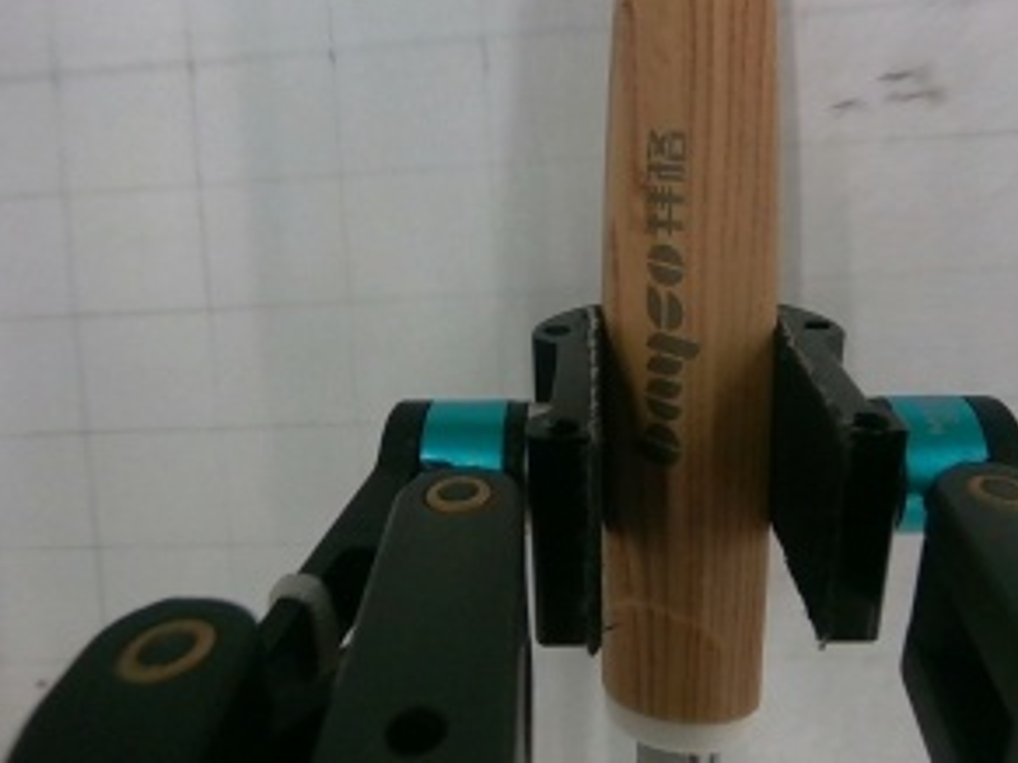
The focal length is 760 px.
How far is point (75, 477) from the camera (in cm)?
12.7
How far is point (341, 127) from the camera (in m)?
0.119
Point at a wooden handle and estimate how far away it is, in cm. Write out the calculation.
Position in the image: (690, 131)
Edges: (606, 323), (774, 323)
Apparent span = 774 - 606 = 168 px
Real span ≈ 1.9 cm
Distance = focal length * real span / apparent span = 760 * 1.9 / 168 = 8.6 cm
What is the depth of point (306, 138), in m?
0.120
